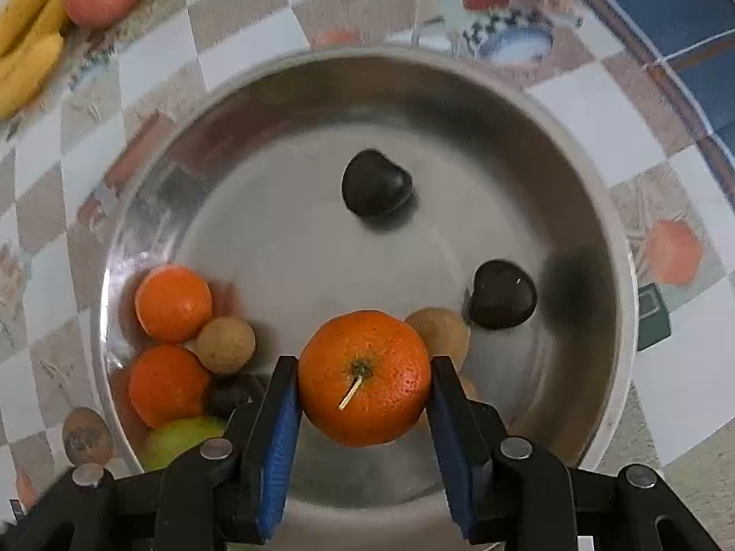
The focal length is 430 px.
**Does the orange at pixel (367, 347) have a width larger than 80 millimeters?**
no

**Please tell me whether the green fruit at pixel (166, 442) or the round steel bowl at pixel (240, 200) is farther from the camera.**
When the green fruit at pixel (166, 442) and the round steel bowl at pixel (240, 200) are compared by camera distance, the farther is the round steel bowl.

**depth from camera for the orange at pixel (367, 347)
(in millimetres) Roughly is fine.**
The distance from the camera to the orange at pixel (367, 347) is 108 millimeters.

